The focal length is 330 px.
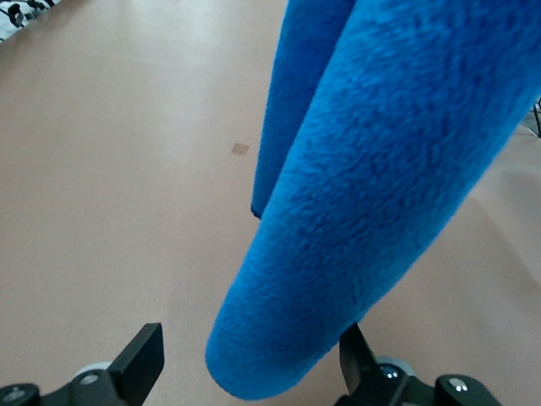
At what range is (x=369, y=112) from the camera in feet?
0.294

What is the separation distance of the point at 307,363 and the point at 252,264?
0.158ft

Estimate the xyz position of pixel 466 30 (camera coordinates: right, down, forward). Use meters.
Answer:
(0.046, -0.042, 0.077)

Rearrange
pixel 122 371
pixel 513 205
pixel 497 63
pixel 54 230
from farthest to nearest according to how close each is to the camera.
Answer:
pixel 513 205
pixel 54 230
pixel 122 371
pixel 497 63

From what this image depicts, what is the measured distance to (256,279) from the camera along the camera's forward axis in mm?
118

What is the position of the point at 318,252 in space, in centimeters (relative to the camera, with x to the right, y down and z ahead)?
(1.5, 1.5, 10.7)

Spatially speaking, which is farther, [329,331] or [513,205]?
[513,205]

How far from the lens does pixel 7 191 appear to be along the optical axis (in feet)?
1.271

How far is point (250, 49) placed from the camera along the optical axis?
85.4 centimetres

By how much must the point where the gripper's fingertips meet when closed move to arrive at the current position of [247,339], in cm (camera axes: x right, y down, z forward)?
(0.0, -1.1, -3.8)

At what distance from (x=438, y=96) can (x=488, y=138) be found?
0.019 metres

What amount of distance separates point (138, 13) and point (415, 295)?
0.974m

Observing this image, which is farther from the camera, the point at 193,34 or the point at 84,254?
the point at 193,34

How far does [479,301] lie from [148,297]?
0.392m

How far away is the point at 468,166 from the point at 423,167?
0.042 ft

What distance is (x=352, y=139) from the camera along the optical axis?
93 mm

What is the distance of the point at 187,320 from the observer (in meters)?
0.320

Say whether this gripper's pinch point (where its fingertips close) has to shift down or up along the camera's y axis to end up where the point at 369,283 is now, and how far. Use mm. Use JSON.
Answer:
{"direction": "up", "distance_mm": 36}

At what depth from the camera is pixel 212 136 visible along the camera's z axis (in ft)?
1.788

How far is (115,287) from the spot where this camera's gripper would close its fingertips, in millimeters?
224

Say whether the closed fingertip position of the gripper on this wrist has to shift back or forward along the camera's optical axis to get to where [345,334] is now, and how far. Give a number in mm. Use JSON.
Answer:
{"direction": "back", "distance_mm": 27}

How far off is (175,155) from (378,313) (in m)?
0.354

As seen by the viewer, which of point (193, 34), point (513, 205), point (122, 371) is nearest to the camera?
point (122, 371)

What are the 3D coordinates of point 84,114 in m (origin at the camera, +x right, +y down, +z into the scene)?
(-0.303, -0.148, 0.523)

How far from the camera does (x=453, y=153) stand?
88 millimetres

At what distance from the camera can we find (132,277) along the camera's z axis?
34.1 centimetres
